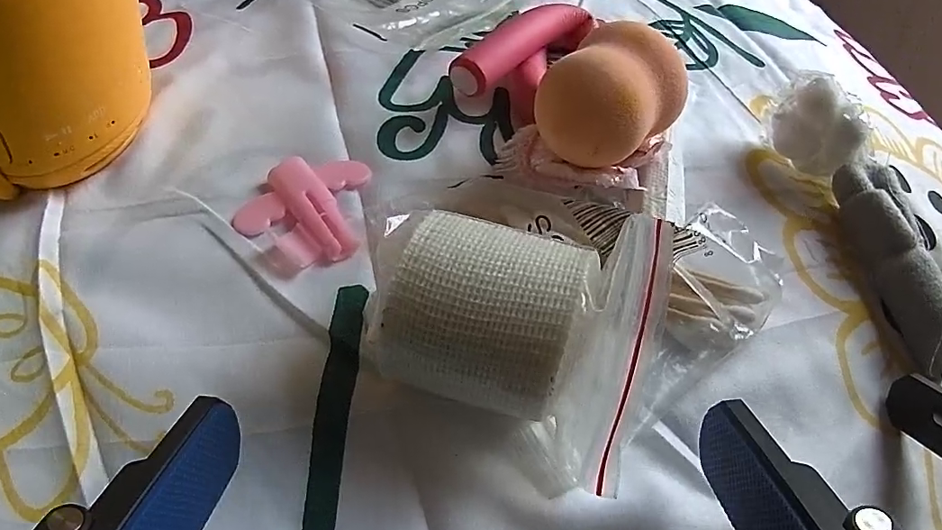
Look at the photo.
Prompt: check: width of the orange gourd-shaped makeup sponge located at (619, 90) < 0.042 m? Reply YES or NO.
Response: YES

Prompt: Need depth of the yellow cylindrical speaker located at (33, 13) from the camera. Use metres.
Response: around 0.103 m

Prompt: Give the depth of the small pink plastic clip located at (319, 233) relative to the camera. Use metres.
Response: around 0.148 m

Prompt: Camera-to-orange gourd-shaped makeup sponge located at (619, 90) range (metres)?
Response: around 0.140 m

